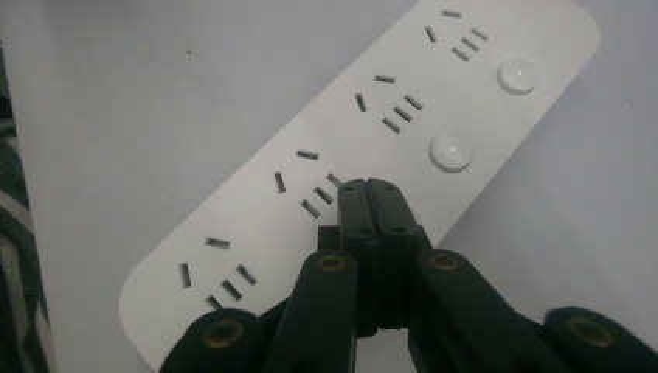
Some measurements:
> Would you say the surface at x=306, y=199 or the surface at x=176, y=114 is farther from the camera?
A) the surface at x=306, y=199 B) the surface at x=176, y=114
B)
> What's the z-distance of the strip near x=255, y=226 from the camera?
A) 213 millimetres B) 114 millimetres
B)
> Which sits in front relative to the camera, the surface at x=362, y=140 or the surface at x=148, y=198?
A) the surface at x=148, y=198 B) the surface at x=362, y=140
B)
